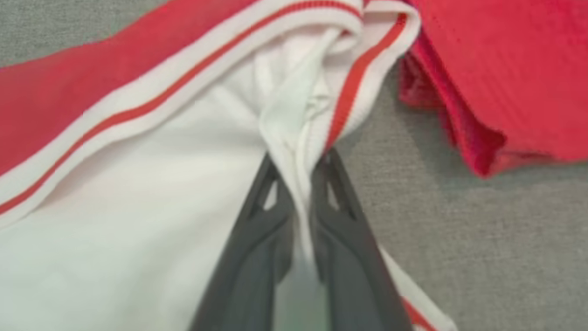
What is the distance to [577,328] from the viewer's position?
0.17 meters

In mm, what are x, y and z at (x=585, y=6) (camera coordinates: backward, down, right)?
(-173, -68, 125)

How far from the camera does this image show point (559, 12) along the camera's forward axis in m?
0.17

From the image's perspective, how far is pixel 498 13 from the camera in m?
0.17

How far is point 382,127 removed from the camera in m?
0.19

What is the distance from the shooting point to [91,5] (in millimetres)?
215

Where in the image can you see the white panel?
(97,214)

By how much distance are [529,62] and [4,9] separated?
0.821 ft

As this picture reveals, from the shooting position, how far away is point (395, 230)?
180mm

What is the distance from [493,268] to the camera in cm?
17.7

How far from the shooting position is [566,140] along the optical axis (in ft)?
0.47

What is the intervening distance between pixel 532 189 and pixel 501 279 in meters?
0.04

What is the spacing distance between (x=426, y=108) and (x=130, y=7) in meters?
0.15

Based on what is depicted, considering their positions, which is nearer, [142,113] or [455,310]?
[142,113]

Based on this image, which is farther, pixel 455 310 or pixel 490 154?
pixel 455 310

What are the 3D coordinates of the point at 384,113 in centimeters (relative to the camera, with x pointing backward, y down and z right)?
(-19.4, -2.4, 4.2)

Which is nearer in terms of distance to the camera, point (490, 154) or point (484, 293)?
point (490, 154)

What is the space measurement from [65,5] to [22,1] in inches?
0.97
